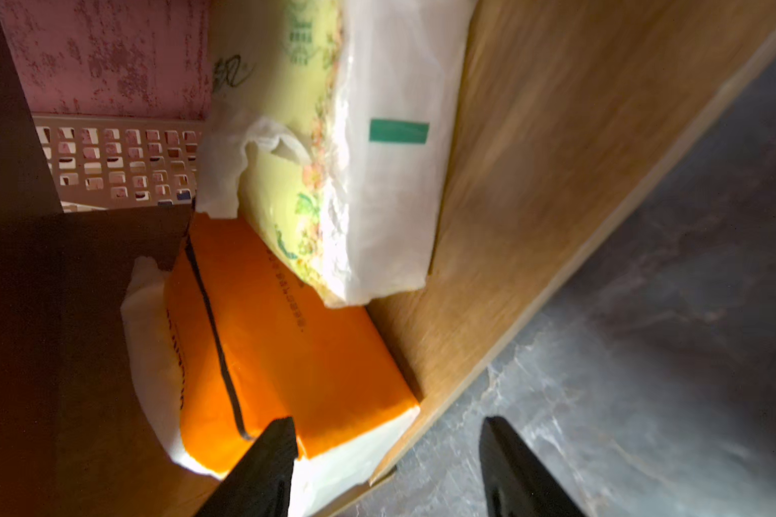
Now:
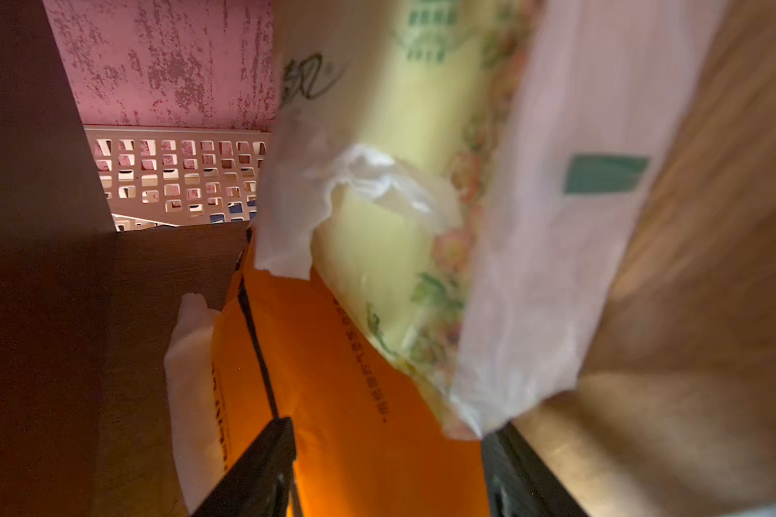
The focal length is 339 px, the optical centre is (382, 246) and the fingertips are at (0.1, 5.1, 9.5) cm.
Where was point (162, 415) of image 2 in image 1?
[117, 366]
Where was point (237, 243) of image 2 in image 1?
[186, 224]
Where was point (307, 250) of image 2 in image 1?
[234, 195]
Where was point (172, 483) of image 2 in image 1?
[130, 417]
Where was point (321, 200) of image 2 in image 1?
[240, 155]
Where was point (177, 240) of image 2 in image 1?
[124, 221]
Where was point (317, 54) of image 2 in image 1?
[237, 55]
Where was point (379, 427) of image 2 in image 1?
[298, 334]
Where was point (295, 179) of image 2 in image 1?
[223, 143]
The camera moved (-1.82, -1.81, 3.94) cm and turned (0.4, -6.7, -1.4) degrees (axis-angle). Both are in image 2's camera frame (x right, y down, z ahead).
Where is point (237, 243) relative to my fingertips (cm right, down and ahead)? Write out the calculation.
In image 1: (186, 224)
Lens distortion: small
Without the rotation = (186, 224) rotated by (-0.4, 6.7, 1.4) degrees = (236, 224)
Parallax in y = 224 - 243 = -19 px
Pixels from centre = 224 - 246 = -22 px
Depth = (focal length * move down - pixels from centre * move ahead) / parallax = (339 * (-1.81) - (-22) * 3.94) / (-19) = (-613.59 - (-86.68)) / (-19) = -526.91 / (-19) = 27.7 cm
Right of the camera = (x - centre x) * depth / focal length = (237 - 382) * 27.7 / 339 = -11.8 cm
Down from the camera = (y - centre y) * depth / focal length = (243 - 246) * 27.7 / 339 = -0.2 cm
Offset = (right, down, depth) - fingertips = (-11.8, -0.2, 27.7) - (0.1, 5.1, 9.5) = (-11.9, -5.3, 18.2) cm
Between the fingers? no
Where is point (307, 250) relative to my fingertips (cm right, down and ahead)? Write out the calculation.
In image 1: (234, 195)
Lens distortion: small, but non-square pixels can throw off triangulation
Depth by eye ≈ 9.0 cm
Right of the camera = (x - centre x) * depth / focal length = (307 - 382) * 9.0 / 339 = -2.0 cm
Down from the camera = (y - centre y) * depth / focal length = (250 - 246) * 9.0 / 339 = 0.1 cm
Offset = (right, down, depth) - fingertips = (-2.0, 0.1, 9.0) - (0.1, 5.1, 9.5) = (-2.1, -5.0, -0.5) cm
Between the fingers? no
